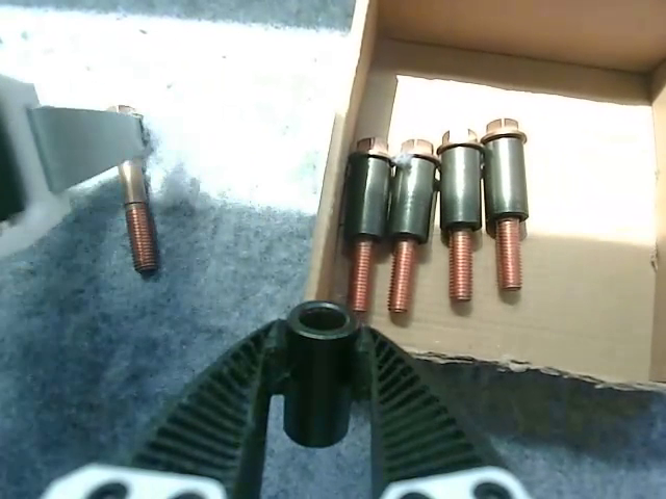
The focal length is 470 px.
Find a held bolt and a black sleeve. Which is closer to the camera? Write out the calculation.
Held bolt: pixel (133, 199), depth ≈ 20.1 cm
Black sleeve: pixel (314, 379), depth ≈ 12.1 cm
Depths: 12.1 < 20.1
Answer: black sleeve
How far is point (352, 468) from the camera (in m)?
0.186
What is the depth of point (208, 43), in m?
0.233
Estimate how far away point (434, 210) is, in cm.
21.0
